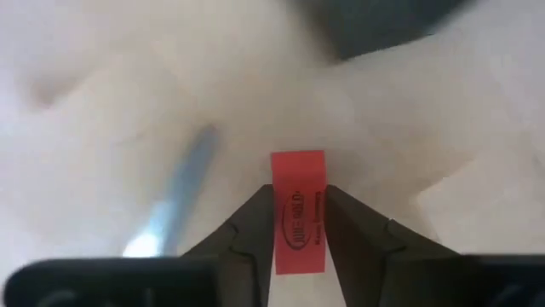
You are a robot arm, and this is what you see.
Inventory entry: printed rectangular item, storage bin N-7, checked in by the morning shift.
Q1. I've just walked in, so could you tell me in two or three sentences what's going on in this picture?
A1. A pair of black gripper fingers is positioned around a flat red rectangular item with dark printing on it. Beneath it is a pale beige surface, badly out of focus. A blurry, long bluish-grey object lies to the left, and something dark sits near the top.

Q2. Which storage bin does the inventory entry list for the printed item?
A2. The entry lists storage bin N-7.

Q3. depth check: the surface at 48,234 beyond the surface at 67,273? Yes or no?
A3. yes

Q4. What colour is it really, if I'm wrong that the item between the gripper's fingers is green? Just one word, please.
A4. Red

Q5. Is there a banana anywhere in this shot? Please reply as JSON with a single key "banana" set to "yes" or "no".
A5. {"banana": "no"}

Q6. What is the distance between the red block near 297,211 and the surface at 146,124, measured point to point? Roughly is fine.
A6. about 6 cm

